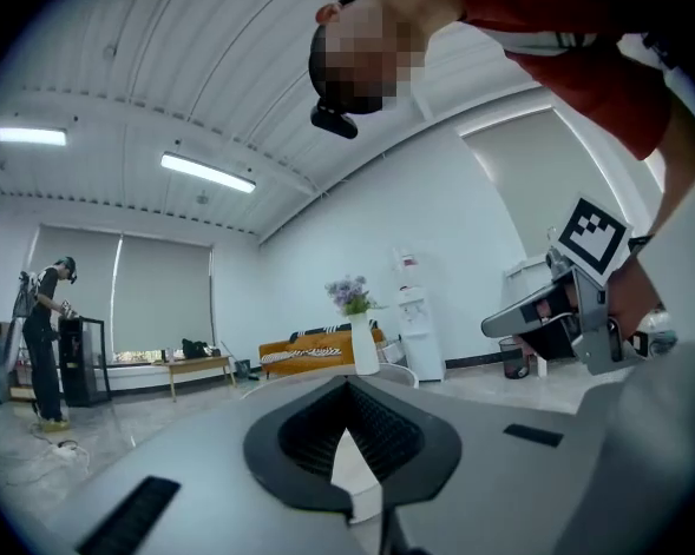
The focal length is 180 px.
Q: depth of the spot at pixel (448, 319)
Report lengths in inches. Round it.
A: 64in
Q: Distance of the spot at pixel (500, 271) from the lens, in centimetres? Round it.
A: 138cm
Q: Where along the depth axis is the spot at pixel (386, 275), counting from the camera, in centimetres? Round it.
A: 206cm
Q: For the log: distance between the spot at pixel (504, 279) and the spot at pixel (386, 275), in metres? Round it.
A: 1.23m
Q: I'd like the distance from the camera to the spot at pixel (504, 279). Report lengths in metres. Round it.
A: 1.35m
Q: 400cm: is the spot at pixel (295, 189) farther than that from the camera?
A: no
